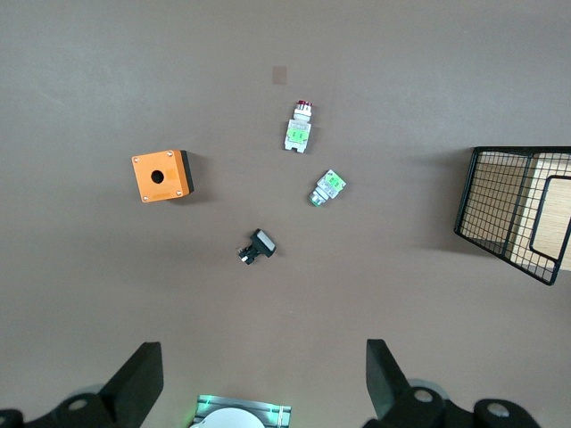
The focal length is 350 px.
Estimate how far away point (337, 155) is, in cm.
61.0
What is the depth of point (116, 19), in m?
0.575
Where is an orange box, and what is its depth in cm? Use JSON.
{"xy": [163, 176], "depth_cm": 57.1}
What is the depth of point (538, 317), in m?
0.660
